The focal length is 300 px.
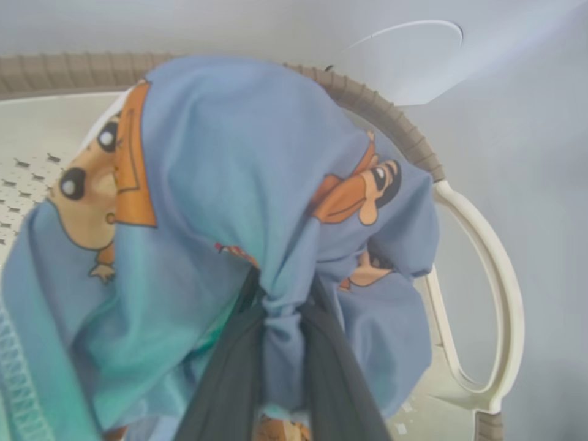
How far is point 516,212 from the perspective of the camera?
1.319 feet

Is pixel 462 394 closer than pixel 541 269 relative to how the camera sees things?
Yes

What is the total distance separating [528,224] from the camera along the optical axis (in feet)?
1.337

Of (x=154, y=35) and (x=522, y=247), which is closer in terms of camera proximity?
(x=154, y=35)

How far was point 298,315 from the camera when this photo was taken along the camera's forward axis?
0.075m

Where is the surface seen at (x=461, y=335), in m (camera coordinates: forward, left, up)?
(0.332, -0.184, -0.127)

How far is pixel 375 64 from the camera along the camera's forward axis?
0.198m

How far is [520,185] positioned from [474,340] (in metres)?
0.231

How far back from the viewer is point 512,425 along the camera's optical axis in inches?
13.49

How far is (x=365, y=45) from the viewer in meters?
0.169

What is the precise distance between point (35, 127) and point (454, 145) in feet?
1.329

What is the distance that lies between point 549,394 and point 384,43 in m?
0.468

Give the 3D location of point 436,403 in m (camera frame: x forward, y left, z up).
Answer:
(0.149, -0.070, -0.091)

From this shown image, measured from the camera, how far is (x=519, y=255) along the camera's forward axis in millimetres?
388

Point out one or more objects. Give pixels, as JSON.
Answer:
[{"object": "blue cartoon-print garment", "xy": [218, 184]}, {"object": "cream basket", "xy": [493, 258]}]

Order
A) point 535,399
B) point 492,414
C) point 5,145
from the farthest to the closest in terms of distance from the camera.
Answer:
point 535,399, point 492,414, point 5,145

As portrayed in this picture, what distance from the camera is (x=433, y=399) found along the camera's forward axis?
0.150 meters

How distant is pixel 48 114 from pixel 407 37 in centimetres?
18.4
